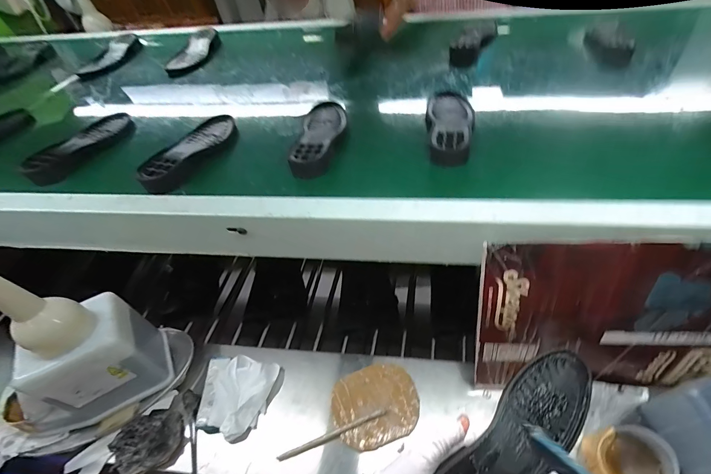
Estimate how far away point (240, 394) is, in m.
0.611
